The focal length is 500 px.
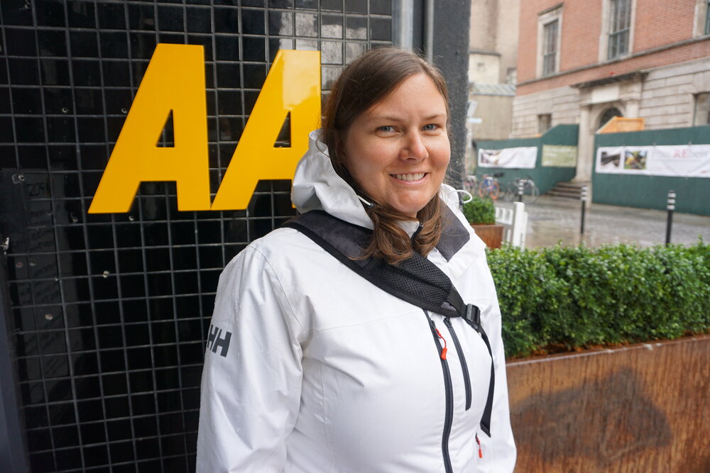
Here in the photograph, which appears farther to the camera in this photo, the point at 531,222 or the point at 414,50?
the point at 531,222

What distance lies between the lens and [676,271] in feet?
9.62

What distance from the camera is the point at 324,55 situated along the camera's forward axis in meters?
2.70

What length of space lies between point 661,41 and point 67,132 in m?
23.1

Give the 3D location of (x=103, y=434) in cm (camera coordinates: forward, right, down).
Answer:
(273, -138, 108)

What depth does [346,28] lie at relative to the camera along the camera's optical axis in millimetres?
2701

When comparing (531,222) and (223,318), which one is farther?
(531,222)

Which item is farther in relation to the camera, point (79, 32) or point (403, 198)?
point (79, 32)

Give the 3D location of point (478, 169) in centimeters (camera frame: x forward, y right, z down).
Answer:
(2609, 648, -349)

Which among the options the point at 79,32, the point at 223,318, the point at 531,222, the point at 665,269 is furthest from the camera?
the point at 531,222

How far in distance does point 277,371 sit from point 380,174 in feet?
1.94

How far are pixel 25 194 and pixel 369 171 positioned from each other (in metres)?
1.99

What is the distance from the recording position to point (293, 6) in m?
2.63

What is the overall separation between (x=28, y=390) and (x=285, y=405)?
82.0 inches

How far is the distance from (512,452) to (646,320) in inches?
67.7

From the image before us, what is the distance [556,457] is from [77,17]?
338 cm

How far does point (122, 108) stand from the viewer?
8.21 ft

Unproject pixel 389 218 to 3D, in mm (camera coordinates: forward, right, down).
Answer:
(1428, 98, -53)

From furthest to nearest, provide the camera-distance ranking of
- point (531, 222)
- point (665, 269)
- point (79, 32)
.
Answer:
point (531, 222) > point (665, 269) > point (79, 32)

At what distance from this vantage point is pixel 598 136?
59.8ft

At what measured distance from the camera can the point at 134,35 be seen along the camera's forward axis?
8.10 feet

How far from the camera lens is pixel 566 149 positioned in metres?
22.7

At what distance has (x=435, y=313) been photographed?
138 centimetres
